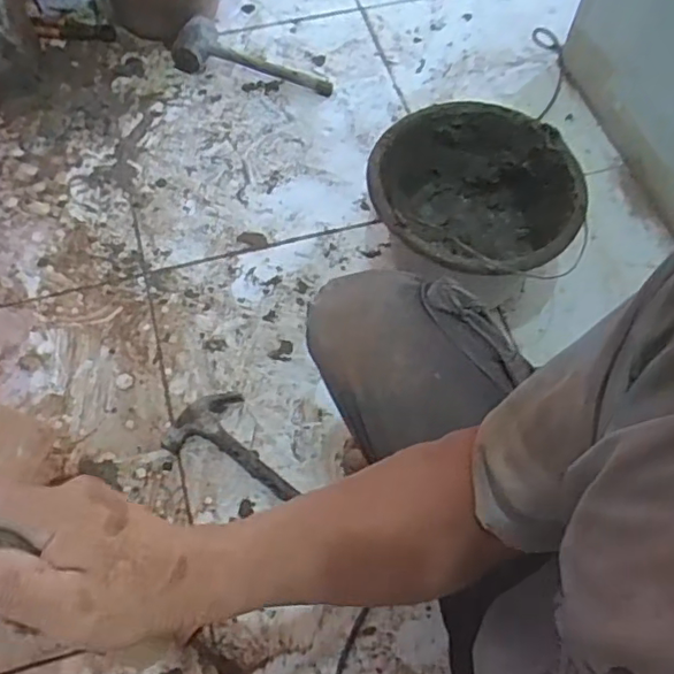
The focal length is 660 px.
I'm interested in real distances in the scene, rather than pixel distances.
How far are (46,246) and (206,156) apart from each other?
11.80 inches

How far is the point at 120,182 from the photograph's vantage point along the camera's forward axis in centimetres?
109.4

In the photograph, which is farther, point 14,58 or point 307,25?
point 307,25

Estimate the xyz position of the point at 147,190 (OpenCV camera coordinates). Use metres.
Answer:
(-0.313, -0.243, 1.087)

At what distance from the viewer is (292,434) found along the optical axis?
0.90 meters

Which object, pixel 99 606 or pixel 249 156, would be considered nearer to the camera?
pixel 99 606

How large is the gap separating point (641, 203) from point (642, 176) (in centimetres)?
4.6

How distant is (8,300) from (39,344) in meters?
0.09

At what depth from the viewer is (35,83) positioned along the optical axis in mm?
1153

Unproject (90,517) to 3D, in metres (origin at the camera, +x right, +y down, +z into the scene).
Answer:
(-0.111, 0.081, 0.296)

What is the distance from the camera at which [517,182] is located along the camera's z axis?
0.95m

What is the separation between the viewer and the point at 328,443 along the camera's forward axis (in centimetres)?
88.8

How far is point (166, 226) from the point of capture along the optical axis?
105.5 centimetres

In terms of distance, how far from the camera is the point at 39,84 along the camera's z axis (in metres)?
1.16

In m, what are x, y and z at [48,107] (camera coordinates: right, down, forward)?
(-0.511, -0.407, 1.163)

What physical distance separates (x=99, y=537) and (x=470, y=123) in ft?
2.54

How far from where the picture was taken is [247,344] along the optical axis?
0.96m

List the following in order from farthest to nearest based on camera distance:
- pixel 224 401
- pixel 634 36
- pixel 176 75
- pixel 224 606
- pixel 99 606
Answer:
pixel 176 75
pixel 634 36
pixel 224 401
pixel 224 606
pixel 99 606

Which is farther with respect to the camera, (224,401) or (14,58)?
(14,58)

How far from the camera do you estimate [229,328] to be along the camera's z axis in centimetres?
96.5

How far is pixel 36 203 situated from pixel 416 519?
0.94 m

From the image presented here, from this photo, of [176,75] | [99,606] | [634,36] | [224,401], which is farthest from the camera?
[176,75]

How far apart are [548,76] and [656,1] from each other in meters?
0.24
